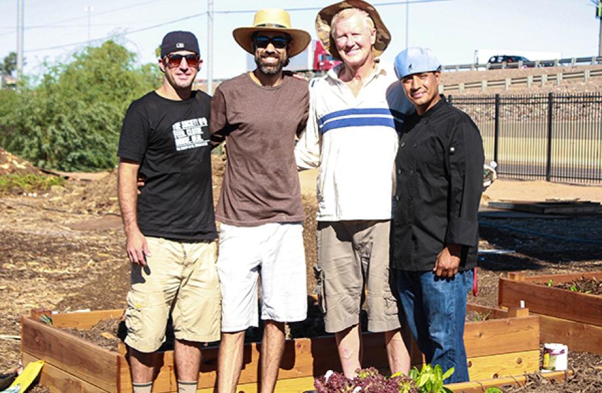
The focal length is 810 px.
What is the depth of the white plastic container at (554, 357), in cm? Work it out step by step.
Endpoints: (554, 343), (554, 371)
Physical span ≈ 20.1 cm
Span in pixels = 371 − 343 = 28 px
Depth = focal length × physical span / span in pixels = 810 × 20.1 / 28 = 581.5 cm
